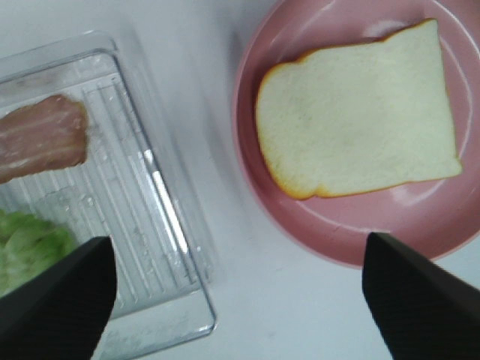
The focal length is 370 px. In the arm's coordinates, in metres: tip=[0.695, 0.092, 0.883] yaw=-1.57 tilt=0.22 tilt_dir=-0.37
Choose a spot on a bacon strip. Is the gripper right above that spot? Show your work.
Bacon strip: pixel (42, 134)
Where the gripper would land: (217, 174)
Offset right in the image ~ -0.119 m
Offset up in the image ~ 0.027 m
Image right, in the arm's axes = (cos(yaw), sin(yaw)) = (cos(-1.57), sin(-1.57)) = (0.001, -1.000)
Image up, in the arm's axes = (-sin(yaw), cos(yaw)) = (1.000, 0.001)
Move = offset right * image right + offset up * image up = -0.119 * (0.001, -1.000) + 0.027 * (1.000, 0.001) = (0.027, 0.119) m
Target = tip + move = (0.695, 0.092) + (0.027, 0.119) = (0.722, 0.211) m
Distance to move = sqrt(0.027**2 + 0.119**2) = 0.122 m
Lined up (within 0.02 m)? 0.122 >= 0.02, so no
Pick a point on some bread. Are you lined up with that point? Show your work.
Bread: pixel (354, 119)
Where the gripper would land: (217, 174)
Offset right in the image ~ 0.089 m
Offset up in the image ~ 0.043 m
Image right, in the arm's axes = (cos(yaw), sin(yaw)) = (cos(-1.57), sin(-1.57)) = (0.001, -1.000)
Image up, in the arm's axes = (-sin(yaw), cos(yaw)) = (1.000, 0.001)
Move = offset right * image right + offset up * image up = 0.089 * (0.001, -1.000) + 0.043 * (1.000, 0.001) = (0.043, -0.089) m
Target = tip + move = (0.695, 0.092) + (0.043, -0.089) = (0.738, 0.003) m
Distance to move = sqrt(0.043**2 + (-0.089)**2) = 0.099 m
Lined up (within 0.02 m)? 0.099 >= 0.02, so no
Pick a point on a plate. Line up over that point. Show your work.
Plate: pixel (432, 215)
Where the gripper would land: (217, 174)
Offset right in the image ~ 0.160 m
Offset up in the image ~ -0.028 m
Image right, in the arm's axes = (cos(yaw), sin(yaw)) = (cos(-1.57), sin(-1.57)) = (0.001, -1.000)
Image up, in the arm's axes = (-sin(yaw), cos(yaw)) = (1.000, 0.001)
Move = offset right * image right + offset up * image up = 0.160 * (0.001, -1.000) + (-0.028) * (1.000, 0.001) = (-0.028, -0.160) m
Target = tip + move = (0.695, 0.092) + (-0.028, -0.160) = (0.667, -0.068) m
Distance to move = sqrt((-0.028)**2 + (-0.160)**2) = 0.162 m
Lined up to begin with (within 0.02 m)? 0.162 >= 0.02, so no
